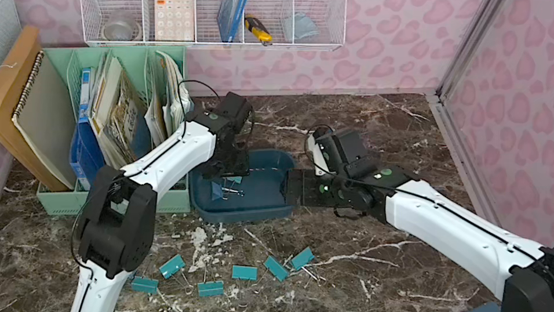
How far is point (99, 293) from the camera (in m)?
0.604
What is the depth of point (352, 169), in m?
0.673
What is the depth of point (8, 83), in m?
0.789
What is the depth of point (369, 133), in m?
1.141
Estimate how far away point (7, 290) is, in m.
0.888
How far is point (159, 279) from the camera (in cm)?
89.2
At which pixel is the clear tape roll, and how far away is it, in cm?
(117, 29), 97.8 cm
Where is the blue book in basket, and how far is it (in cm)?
(232, 10), 90.6 cm
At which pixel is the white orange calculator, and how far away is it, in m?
(175, 19), 0.958 m
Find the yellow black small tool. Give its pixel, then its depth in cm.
(255, 26), 96.4 cm
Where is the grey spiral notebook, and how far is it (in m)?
(46, 99), 0.874 m
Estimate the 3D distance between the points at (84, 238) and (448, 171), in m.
0.888
